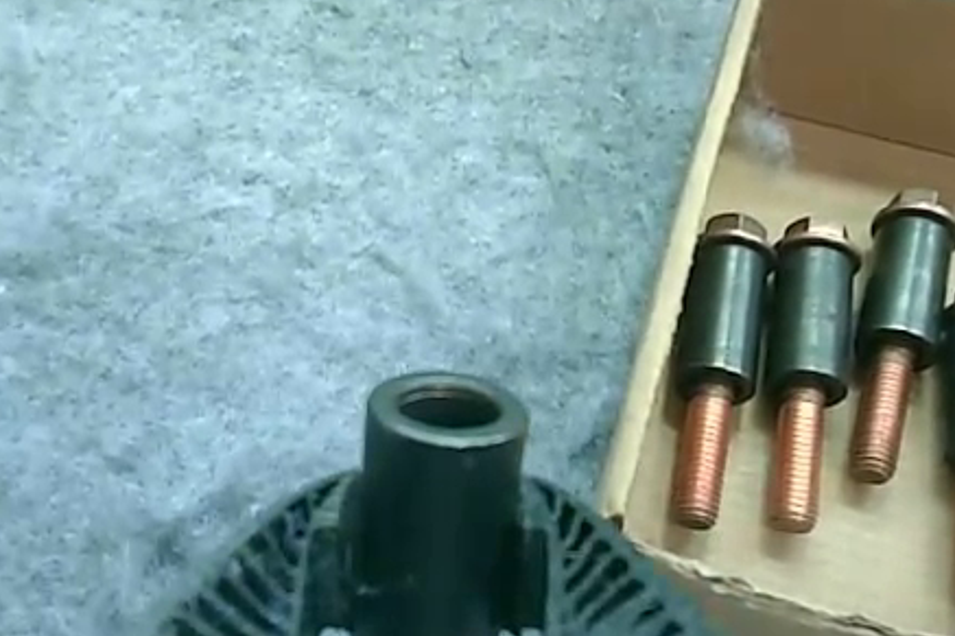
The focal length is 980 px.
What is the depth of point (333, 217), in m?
0.248
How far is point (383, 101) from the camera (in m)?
0.270
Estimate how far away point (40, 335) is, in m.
0.226
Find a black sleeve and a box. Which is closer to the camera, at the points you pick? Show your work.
Black sleeve: at (444, 534), depth ≈ 11.5 cm
Box: at (942, 75), depth ≈ 24.5 cm
Depths: 11.5 < 24.5
Closer: black sleeve
